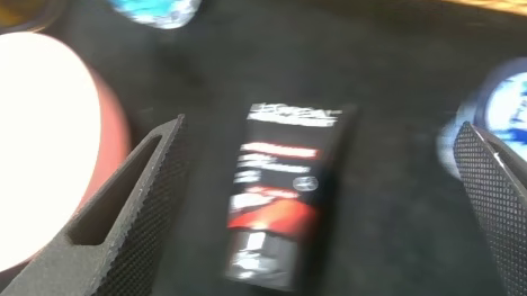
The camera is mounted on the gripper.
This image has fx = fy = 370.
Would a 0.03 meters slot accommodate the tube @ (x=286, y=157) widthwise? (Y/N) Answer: N
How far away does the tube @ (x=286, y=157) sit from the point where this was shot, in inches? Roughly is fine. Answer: 9 inches
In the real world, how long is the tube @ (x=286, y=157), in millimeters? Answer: 119 millimeters
